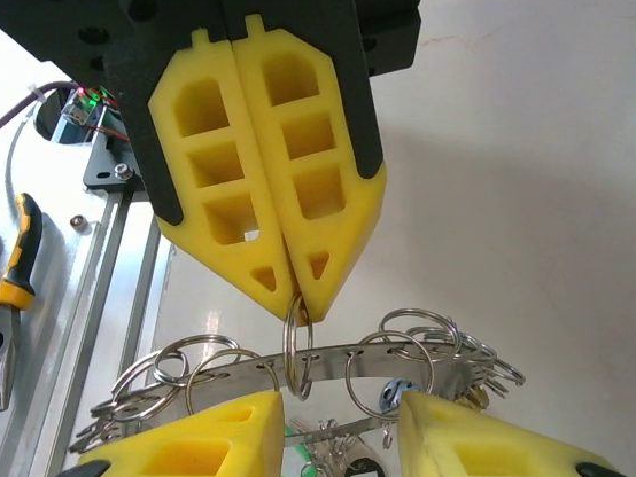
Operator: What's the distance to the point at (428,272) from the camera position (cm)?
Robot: Close to 29.3 cm.
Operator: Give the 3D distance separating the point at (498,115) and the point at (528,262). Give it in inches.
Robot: The distance is about 5.4 in.
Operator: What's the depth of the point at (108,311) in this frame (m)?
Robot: About 0.302 m from the camera.
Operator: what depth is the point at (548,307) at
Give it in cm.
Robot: Depth: 27.2 cm.
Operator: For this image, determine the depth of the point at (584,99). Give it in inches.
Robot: 14.3 in or so.
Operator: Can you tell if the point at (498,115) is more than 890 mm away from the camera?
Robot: Nope
